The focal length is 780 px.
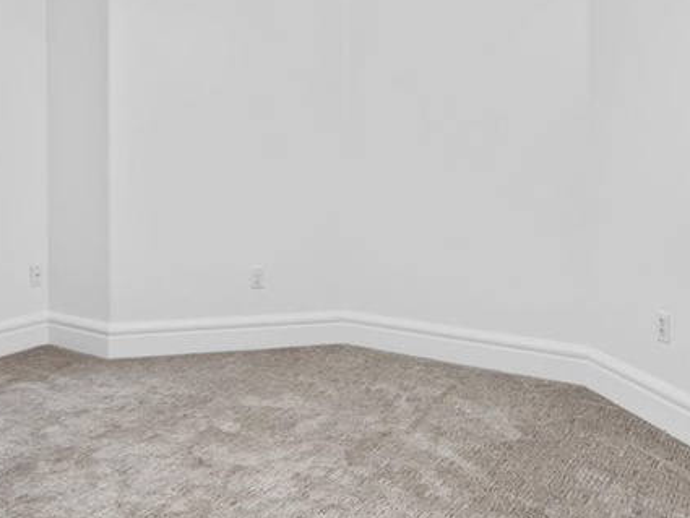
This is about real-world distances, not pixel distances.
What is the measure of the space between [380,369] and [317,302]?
0.62 m

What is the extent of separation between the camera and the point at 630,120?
136 inches

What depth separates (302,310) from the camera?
4562 mm

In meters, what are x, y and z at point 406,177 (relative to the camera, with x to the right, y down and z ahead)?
(0.34, -0.46, 4.29)

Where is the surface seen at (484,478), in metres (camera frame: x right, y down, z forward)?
(0.49, 0.76, 2.95)

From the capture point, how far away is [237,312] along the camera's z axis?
4.46 meters

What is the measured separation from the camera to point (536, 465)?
3.07 metres

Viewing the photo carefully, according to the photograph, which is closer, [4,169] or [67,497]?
[67,497]

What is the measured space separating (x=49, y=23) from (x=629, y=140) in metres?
3.21

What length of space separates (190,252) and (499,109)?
1.84 metres

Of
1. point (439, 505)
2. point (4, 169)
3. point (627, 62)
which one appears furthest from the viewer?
point (4, 169)

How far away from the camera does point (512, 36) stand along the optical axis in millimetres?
3869

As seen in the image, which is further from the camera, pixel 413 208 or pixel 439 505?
pixel 413 208

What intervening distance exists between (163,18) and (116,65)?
366 mm

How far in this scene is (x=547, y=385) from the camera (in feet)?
12.9

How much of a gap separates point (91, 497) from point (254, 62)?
96.8 inches

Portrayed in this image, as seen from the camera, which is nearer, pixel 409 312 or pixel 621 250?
pixel 621 250

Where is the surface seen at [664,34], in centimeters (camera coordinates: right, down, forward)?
(133, -94, 319)

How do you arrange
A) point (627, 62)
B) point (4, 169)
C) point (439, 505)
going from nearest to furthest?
point (439, 505)
point (627, 62)
point (4, 169)

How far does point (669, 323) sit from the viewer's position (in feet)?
11.0

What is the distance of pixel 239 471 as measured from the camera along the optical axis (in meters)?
2.95

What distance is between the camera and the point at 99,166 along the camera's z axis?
421cm

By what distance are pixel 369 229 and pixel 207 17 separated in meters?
1.51
